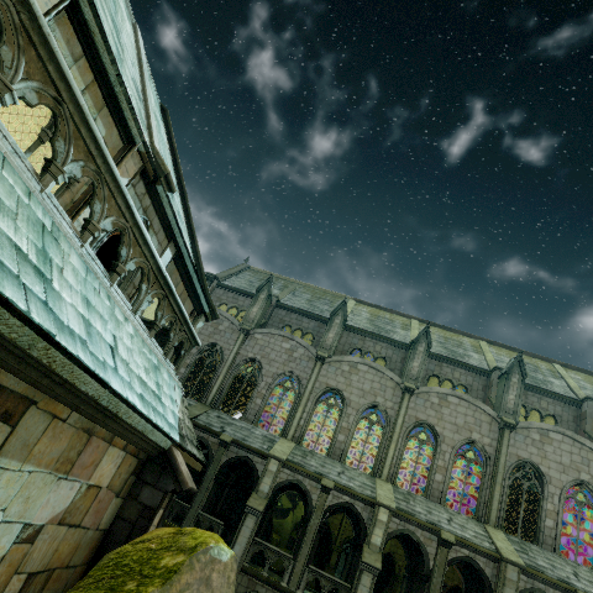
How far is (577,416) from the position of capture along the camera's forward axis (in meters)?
29.3

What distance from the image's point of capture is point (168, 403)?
7.83m

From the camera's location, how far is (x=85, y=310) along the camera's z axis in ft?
15.6

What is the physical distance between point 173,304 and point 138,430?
10.2 feet

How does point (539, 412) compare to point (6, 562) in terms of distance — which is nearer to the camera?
point (6, 562)

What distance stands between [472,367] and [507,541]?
505 inches

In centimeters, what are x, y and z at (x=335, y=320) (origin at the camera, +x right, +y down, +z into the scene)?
(270, 188, 2935)

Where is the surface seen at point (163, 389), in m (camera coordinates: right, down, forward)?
(-2.76, 1.94, 7.78)

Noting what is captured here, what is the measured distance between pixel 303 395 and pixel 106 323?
21729mm

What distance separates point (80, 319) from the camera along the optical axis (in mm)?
4511

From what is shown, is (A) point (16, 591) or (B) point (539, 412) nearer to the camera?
(A) point (16, 591)

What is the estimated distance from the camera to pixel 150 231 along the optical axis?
10.5 m

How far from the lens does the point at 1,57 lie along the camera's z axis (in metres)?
3.73

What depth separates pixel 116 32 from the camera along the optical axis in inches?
360

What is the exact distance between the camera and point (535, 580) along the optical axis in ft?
61.7

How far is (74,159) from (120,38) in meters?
6.58

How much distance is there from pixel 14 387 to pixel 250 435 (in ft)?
68.5

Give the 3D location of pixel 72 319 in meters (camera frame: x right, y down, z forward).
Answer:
(-2.54, 0.26, 4.21)

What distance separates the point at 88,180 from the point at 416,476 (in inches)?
1564

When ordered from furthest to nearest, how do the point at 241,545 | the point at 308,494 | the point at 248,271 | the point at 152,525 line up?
the point at 248,271
the point at 308,494
the point at 241,545
the point at 152,525

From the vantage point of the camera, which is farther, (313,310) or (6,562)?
(313,310)

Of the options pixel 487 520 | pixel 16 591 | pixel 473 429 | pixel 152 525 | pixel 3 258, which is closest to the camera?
pixel 3 258

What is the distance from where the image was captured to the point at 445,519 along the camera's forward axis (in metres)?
21.0
